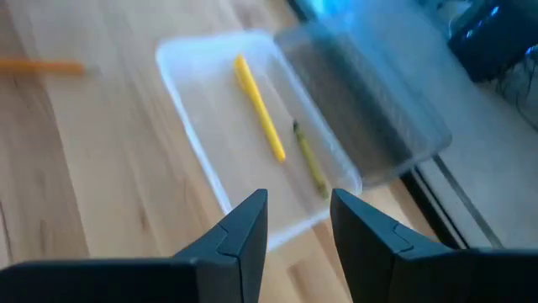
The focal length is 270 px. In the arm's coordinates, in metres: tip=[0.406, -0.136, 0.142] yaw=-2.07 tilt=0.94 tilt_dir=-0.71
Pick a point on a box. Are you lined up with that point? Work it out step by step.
Box: pixel (210, 126)
Where the gripper would land if lowered vertically: (238, 260)
Gap right in the image ≈ -0.039 m
Gap up in the image ≈ 0.126 m
Image right, in the arm's axes = (cos(yaw), sin(yaw)) = (cos(-2.07), sin(-2.07)) = (-0.479, -0.878)
Image up, in the arm's axes = (-sin(yaw), cos(yaw)) = (0.878, -0.479)
Move = gap right × image right + gap up × image up = -0.039 × (-0.479, -0.878) + 0.126 × (0.878, -0.479) = (0.129, -0.026) m
Target = tip + move = (0.406, -0.136) + (0.129, -0.026) = (0.535, -0.162) m
Length of the move = √(0.129² + (-0.026)²) = 0.132 m
Lined up (within 0.02 m)? 0.132 ≥ 0.02, so no
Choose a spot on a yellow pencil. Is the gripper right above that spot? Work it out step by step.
Yellow pencil: pixel (258, 107)
Where the gripper would land if lowered vertically: (238, 260)
Gap right in the image ≈ 0.008 m
Gap up in the image ≈ 0.158 m
Image right, in the arm's axes = (cos(yaw), sin(yaw)) = (cos(-2.07), sin(-2.07)) = (-0.479, -0.878)
Image up, in the arm's axes = (-sin(yaw), cos(yaw)) = (0.878, -0.479)
Move = gap right × image right + gap up × image up = 0.008 × (-0.479, -0.878) + 0.158 × (0.878, -0.479) = (0.135, -0.083) m
Target = tip + move = (0.406, -0.136) + (0.135, -0.083) = (0.541, -0.219) m
Length of the move = √(0.135² + (-0.083)²) = 0.158 m
Lined up (within 0.02 m)? 0.158 ≥ 0.02, so no
